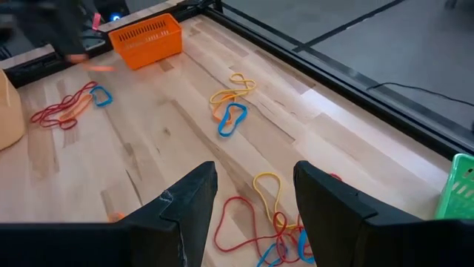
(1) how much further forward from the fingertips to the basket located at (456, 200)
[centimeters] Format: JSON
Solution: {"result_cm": 13.3}
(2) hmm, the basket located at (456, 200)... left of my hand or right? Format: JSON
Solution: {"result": "right"}
